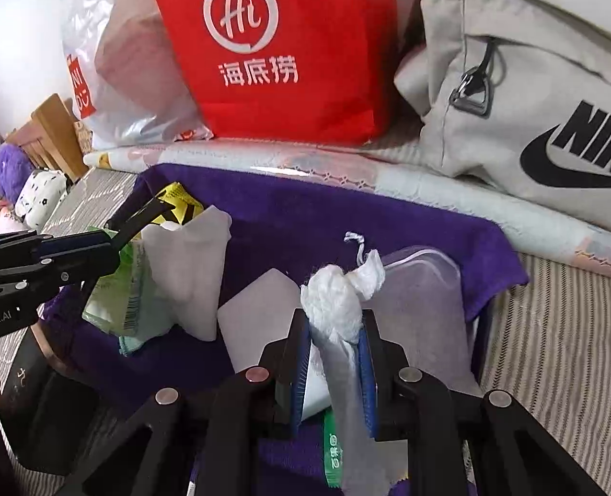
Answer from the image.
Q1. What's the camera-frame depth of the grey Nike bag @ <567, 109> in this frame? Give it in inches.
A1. 4.8 in.

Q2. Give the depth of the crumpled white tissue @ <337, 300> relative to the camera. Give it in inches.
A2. 4.1 in.

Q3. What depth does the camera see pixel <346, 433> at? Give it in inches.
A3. 3.9 in.

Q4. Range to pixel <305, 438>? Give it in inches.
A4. 5.6 in.

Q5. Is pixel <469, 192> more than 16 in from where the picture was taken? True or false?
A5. False.

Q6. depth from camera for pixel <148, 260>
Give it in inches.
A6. 7.4 in.

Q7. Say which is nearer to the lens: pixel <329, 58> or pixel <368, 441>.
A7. Pixel <368, 441>.

